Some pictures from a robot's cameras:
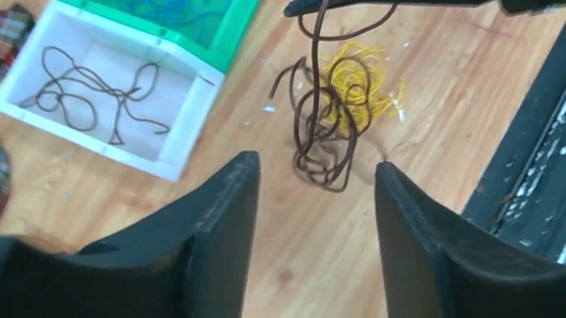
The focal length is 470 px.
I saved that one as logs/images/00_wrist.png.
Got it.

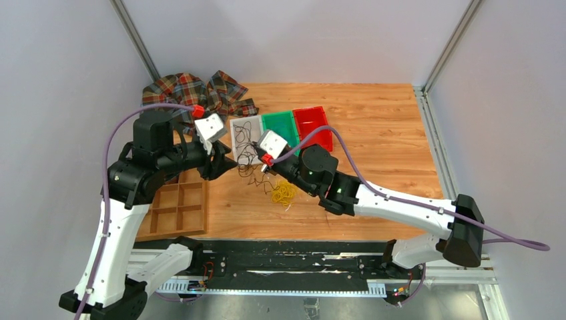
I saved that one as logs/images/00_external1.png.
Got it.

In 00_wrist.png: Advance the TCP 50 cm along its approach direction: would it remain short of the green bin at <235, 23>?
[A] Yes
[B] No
B
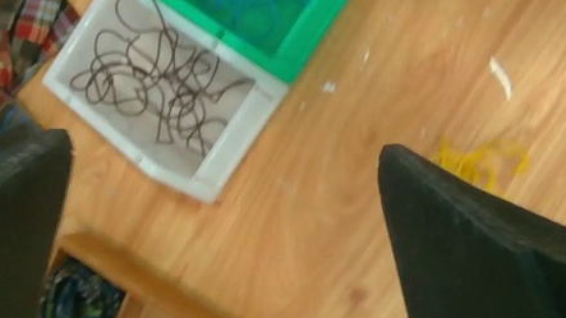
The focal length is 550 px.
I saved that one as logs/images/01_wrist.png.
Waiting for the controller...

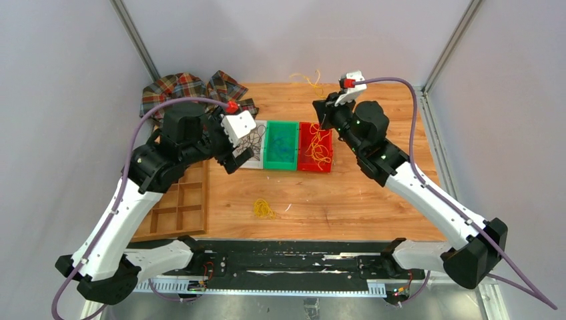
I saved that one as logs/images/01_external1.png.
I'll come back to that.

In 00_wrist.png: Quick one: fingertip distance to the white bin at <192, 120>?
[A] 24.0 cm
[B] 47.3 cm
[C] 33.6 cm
C
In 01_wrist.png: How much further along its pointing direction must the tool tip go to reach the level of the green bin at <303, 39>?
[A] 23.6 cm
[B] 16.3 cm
A
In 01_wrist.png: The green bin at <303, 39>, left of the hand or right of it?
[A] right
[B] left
A
